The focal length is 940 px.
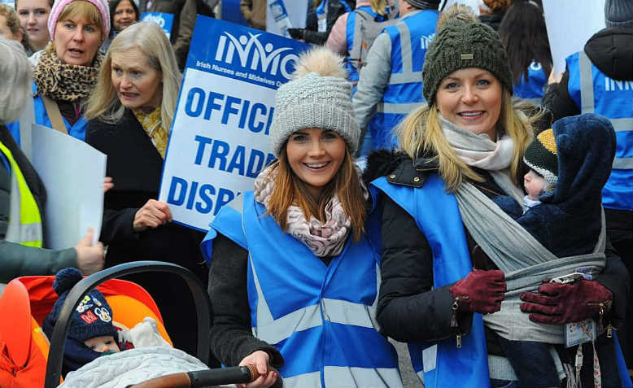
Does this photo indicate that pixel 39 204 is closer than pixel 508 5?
Yes

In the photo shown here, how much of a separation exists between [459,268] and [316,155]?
2.31 feet

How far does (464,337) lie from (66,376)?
1.34 meters

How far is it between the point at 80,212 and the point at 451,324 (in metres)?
1.62

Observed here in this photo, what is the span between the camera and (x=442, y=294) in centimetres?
318

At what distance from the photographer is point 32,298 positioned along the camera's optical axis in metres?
3.33

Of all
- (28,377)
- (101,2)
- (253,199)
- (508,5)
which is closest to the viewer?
(28,377)

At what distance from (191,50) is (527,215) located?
197 centimetres

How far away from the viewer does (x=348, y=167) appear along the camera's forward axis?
366 centimetres

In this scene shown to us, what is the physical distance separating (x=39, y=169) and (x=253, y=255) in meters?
1.14

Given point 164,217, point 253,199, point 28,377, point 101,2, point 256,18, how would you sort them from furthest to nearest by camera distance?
point 256,18 > point 101,2 > point 164,217 > point 253,199 > point 28,377

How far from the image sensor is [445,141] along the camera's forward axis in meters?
3.52

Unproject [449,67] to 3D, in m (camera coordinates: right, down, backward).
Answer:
(0.50, -0.48, -3.58)

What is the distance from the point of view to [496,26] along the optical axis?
7.09 metres

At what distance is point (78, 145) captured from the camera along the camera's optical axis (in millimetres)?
3875

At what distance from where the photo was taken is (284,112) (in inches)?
144

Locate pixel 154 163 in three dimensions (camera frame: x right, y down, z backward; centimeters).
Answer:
(-79, -15, -461)

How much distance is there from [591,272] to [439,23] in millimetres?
2846

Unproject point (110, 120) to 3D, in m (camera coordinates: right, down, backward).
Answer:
(-1.01, -0.36, -4.64)

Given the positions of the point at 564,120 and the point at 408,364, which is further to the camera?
the point at 408,364

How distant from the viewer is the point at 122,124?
463 centimetres

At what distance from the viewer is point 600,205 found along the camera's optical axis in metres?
3.33

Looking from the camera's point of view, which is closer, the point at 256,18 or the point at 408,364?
the point at 408,364
